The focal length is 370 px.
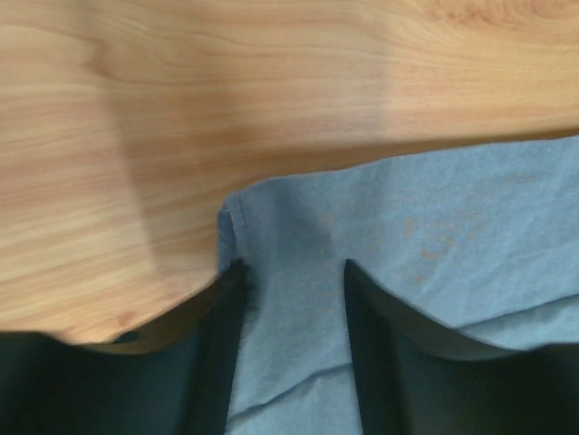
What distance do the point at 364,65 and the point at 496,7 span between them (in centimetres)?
5.1

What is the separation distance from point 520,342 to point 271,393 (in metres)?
0.15

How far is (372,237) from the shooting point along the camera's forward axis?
16.1cm

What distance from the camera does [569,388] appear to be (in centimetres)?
3.1

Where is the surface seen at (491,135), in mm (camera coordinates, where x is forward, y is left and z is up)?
(150, -83, 34)

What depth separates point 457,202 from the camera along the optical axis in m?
0.16

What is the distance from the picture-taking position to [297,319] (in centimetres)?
16.8

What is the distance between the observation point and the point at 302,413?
197 millimetres

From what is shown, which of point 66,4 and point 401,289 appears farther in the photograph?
point 401,289

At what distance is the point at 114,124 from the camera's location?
0.12 metres

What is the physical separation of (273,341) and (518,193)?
5.18 inches

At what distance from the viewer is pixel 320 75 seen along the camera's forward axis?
0.415 feet

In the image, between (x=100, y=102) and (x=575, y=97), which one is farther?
(x=575, y=97)

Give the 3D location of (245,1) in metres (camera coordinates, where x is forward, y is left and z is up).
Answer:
(0.112, 0.013, 0.066)

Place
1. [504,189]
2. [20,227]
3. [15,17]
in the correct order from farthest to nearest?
[504,189], [20,227], [15,17]

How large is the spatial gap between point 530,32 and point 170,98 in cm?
13.1

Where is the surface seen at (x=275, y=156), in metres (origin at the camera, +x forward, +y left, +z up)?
(0.137, 0.005, 0.022)

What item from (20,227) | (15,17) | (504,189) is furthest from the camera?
(504,189)

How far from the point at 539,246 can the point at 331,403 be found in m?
0.14

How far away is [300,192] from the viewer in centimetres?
14.2

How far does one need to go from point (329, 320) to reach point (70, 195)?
11.8cm

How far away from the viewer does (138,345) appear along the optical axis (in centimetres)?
6.7

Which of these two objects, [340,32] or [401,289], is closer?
[340,32]
